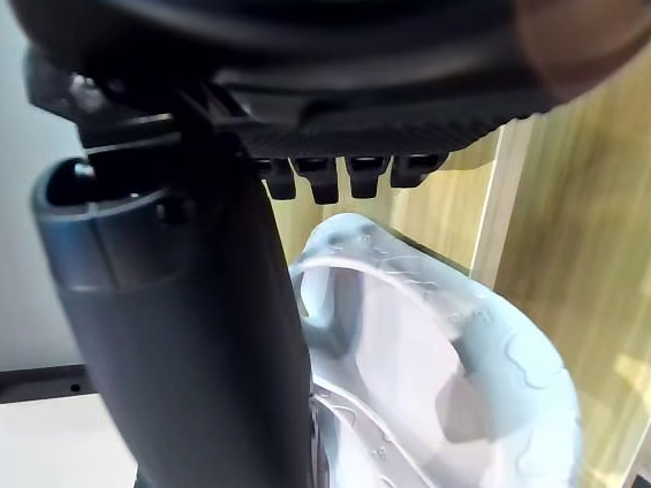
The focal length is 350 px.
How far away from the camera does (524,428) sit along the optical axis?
0.284 feet

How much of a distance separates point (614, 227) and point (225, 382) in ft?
0.500

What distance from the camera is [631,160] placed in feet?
0.404

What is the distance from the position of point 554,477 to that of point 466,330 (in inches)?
1.52

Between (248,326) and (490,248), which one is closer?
(248,326)

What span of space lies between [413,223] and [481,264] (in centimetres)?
4.8

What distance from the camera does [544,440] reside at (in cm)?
8.4

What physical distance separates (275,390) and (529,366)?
0.068m

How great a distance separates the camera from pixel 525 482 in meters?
0.084

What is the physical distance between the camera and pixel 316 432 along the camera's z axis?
3.88 inches

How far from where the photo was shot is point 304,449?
0.261ft

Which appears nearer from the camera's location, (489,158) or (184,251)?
(184,251)

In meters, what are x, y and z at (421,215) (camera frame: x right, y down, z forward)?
(0.050, -0.015, 0.179)

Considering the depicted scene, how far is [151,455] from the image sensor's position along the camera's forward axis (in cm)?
6.4

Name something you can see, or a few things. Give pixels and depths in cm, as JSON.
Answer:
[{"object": "grey slipper", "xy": [445, 391], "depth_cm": 11.7}]

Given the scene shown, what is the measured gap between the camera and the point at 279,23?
0.043 meters

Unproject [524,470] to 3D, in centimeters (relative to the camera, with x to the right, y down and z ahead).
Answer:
(4.9, 5.6, 8.4)

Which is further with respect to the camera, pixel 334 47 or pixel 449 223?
pixel 449 223
